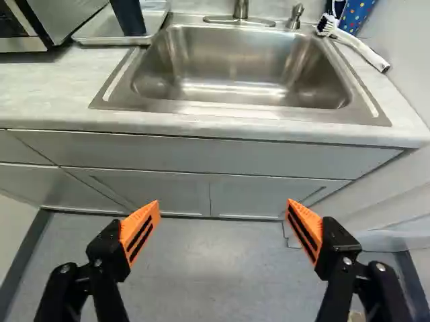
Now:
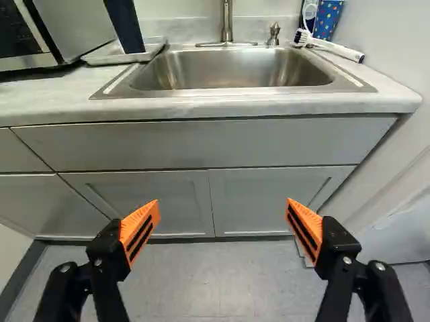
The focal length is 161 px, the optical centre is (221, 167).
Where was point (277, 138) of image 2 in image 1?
[282, 157]
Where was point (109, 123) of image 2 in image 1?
[112, 133]
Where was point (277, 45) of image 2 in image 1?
[297, 29]
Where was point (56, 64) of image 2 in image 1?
[45, 48]
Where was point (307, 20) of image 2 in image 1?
[336, 2]
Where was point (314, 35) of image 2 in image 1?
[340, 25]
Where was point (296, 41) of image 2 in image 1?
[320, 28]
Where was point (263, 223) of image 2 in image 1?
[256, 210]
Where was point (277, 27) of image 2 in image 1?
[301, 9]
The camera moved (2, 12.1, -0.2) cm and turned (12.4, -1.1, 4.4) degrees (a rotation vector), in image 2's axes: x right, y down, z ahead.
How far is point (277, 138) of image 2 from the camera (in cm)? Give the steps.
Same point in image 1: (282, 157)
Lens distortion: small
With the camera's turn undone = (282, 157) rotated by (-12.4, 1.1, -4.4) degrees = (286, 187)
Parallax in y = 187 - 138 = 49 px
Pixels from centre = 187 - 167 = 20 px
Depth = (focal length × move down - pixels from centre × move ahead) / parallax = (161 × 12.1 - 20 × (-0.2)) / 49 = (1948.1 - (-4)) / 49 = 1952.1 / 49 = 39.8 cm
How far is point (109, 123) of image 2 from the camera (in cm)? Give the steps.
Same point in image 1: (112, 133)
Lens distortion: small
With the camera's turn undone = (112, 133) rotated by (-12.4, 1.1, -4.4) degrees = (117, 177)
Parallax in y = 177 - 123 = 54 px
Pixels from centre = 177 - 167 = 10 px
Depth = (focal length × move down - pixels from centre × move ahead) / parallax = (161 × 12.1 - 10 × (-0.2)) / 54 = (1948.1 - (-2)) / 54 = 1950.1 / 54 = 36.1 cm
